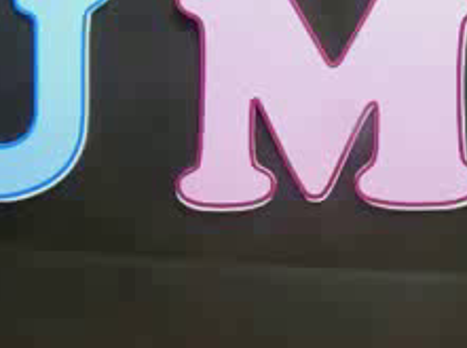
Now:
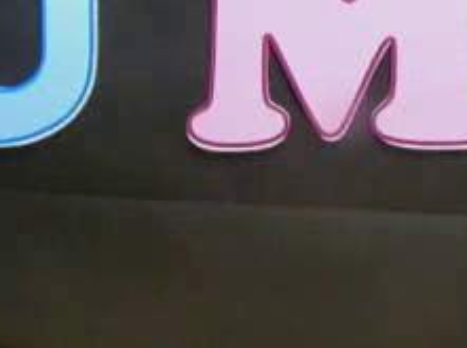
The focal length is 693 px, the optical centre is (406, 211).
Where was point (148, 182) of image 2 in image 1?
[138, 239]
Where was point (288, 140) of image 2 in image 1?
[274, 200]
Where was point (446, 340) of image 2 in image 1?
out of view
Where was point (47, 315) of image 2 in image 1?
out of view
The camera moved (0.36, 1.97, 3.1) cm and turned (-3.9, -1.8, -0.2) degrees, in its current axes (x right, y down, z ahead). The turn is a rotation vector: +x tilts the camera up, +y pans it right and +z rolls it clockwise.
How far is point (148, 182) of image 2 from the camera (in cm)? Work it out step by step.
In image 1: (138, 239)
Lens distortion: too large to triangulate
Depth: about 75.6 cm
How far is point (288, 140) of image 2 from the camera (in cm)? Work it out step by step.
In image 1: (274, 200)
Lens distortion: too large to triangulate
Depth: about 74.7 cm
